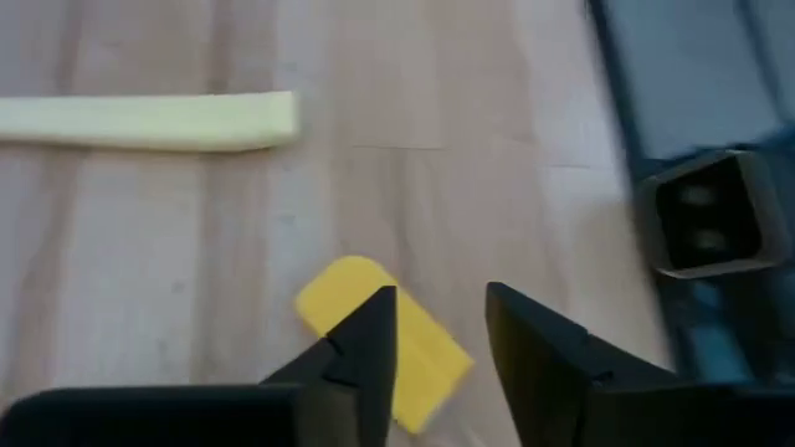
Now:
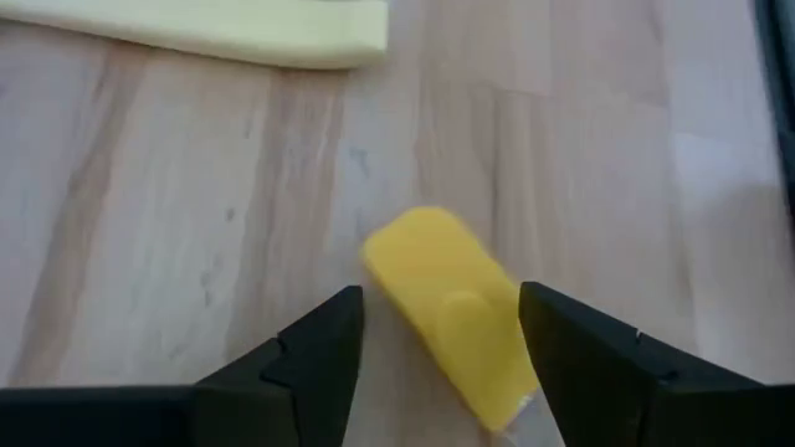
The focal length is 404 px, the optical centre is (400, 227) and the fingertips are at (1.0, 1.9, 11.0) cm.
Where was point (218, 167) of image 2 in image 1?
[162, 246]
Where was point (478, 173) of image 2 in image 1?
[386, 221]
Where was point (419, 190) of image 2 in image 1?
[339, 243]
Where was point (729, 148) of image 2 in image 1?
[583, 171]
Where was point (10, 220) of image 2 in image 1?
out of view
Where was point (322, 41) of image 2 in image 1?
[243, 130]
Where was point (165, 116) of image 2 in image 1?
[108, 206]
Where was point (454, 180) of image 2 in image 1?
[367, 230]
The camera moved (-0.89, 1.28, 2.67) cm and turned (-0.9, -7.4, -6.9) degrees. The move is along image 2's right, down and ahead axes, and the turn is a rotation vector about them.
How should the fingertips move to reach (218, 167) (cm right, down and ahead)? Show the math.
Match in image 1: (162, 246)
Lens distortion: small
Corrected for the turn = (162, 246) rotated by (0.9, 7.4, 6.9) degrees = (227, 215)
Parallax in y = 215 - 167 = 48 px
Pixels from centre = 215 - 227 = -12 px
Depth = (focal length * move down - pixels from centre * move ahead) / parallax = (404 * 1.28 - (-12) * 2.67) / 48 = (517.12 - (-32.04)) / 48 = 549.16 / 48 = 11.4 cm
Right of the camera = (x - centre x) * depth / focal length = (218 - 400) * 11.4 / 404 = -5.1 cm
Down from the camera = (y - centre y) * depth / focal length = (167 - 227) * 11.4 / 404 = -1.7 cm
Offset = (right, down, depth) - fingertips = (-5.1, -1.7, 11.4) - (1.0, 1.9, 11.0) = (-6.1, -3.6, 0.4) cm
If I closed now, would that point be between the fingertips? no
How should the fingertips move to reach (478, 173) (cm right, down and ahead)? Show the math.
Match in image 1: (386, 221)
Lens distortion: small
Corrected for the turn = (386, 221) rotated by (0.9, 7.4, 6.9) degrees = (439, 216)
Parallax in y = 216 - 173 = 43 px
Pixels from centre = 216 - 227 = -11 px
Depth = (focal length * move down - pixels from centre * move ahead) / parallax = (404 * 1.28 - (-11) * 2.67) / 43 = (517.12 - (-29.37)) / 43 = 546.49 / 43 = 12.7 cm
Right of the camera = (x - centre x) * depth / focal length = (478 - 400) * 12.7 / 404 = 2.5 cm
Down from the camera = (y - centre y) * depth / focal length = (173 - 227) * 12.7 / 404 = -1.7 cm
Offset = (right, down, depth) - fingertips = (2.5, -1.7, 12.7) - (1.0, 1.9, 11.0) = (1.5, -3.6, 1.7) cm
If I closed now, would that point be between the fingertips? no
